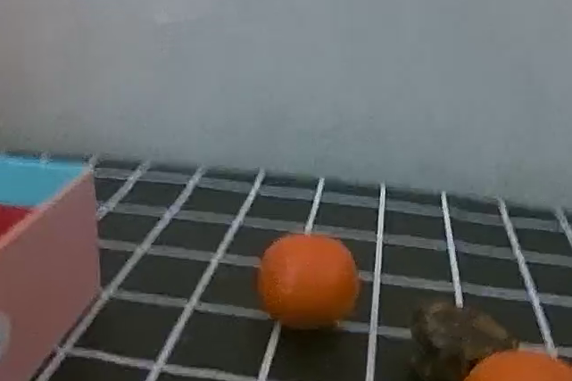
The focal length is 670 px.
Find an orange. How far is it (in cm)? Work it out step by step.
Pixel: (307, 281)
Endpoints: (257, 281), (359, 281)
Apparent size = 359 - 257 = 102 px
True size: about 4.0 cm
Distance from the camera = focal length * true size / apparent size = 670 * 4.0 / 102 = 26.3 cm
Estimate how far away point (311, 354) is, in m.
0.256
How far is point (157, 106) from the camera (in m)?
0.452
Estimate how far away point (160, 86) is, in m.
0.446
